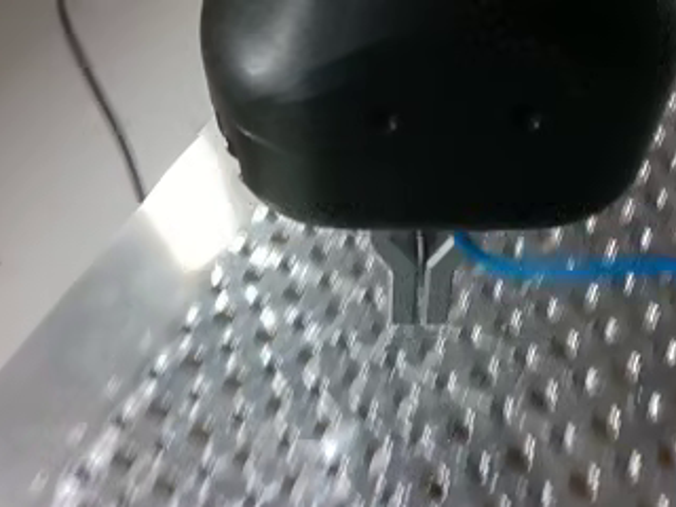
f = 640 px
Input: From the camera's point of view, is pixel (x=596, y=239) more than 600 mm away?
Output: no
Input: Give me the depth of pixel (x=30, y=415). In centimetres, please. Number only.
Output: 24.6
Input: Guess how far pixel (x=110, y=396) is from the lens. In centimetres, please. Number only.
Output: 24.4
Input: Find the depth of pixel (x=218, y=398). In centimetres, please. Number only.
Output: 23.4
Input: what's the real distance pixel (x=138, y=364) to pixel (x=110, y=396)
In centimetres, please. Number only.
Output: 1.5
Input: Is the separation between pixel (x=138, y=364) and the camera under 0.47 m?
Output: yes
